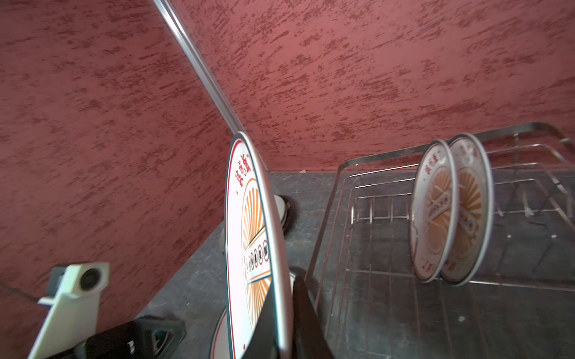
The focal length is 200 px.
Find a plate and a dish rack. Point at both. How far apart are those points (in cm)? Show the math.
Plate: pixel (436, 193), depth ≈ 28.9 cm
Dish rack: pixel (386, 316), depth ≈ 29.6 cm
Gap in the image plane ≈ 18.2 cm
Depth gap = 29.6 − 28.9 = 0.7 cm
Straight-line distance = √(gap in the image plane² + depth gap²) = √(18.2² + 0.7²) = 18.2 cm
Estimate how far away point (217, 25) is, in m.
0.58
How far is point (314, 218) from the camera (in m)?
0.53
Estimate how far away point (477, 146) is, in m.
0.21
